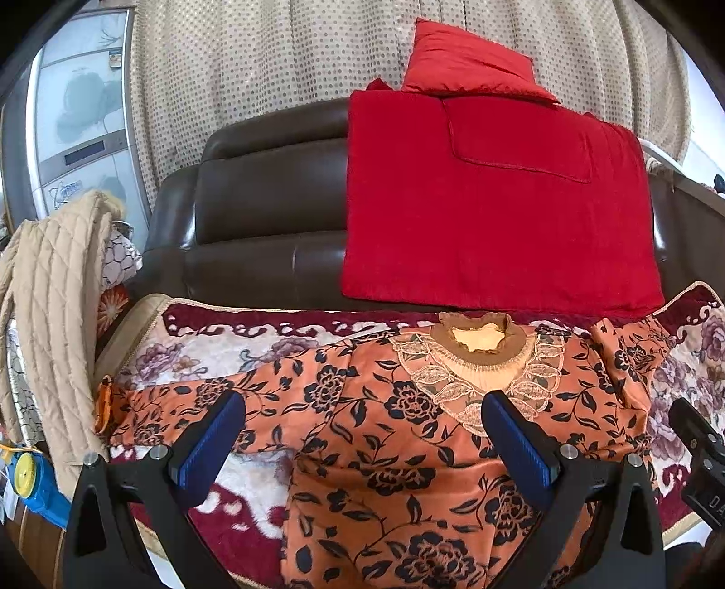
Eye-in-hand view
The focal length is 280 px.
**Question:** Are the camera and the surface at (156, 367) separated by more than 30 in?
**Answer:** no

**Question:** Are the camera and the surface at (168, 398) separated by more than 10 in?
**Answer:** yes

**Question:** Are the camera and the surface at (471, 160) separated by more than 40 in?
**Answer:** no

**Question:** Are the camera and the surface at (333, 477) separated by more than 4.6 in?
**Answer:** yes

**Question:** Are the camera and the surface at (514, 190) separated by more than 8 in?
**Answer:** yes

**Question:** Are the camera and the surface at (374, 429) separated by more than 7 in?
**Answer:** yes

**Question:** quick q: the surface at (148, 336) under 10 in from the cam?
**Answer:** no

